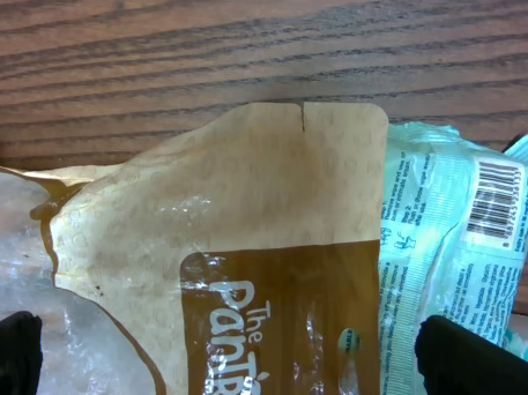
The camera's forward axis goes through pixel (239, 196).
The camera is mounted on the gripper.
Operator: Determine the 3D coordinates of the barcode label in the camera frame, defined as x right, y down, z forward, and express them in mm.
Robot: (84, -7, 120)
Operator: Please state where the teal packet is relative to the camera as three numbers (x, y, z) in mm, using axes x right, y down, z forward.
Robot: (73, -2, 121)
